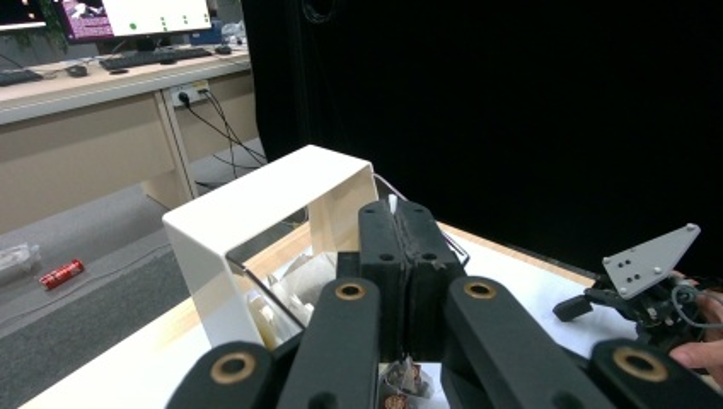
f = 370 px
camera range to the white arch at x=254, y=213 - 9 inches.
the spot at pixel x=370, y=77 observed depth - 41 inches.
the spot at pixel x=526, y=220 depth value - 36 inches.
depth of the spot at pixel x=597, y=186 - 31 inches.
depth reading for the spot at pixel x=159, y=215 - 74 inches.
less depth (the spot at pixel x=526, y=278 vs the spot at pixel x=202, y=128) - The spot at pixel x=526, y=278.
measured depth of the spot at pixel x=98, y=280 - 58 inches.
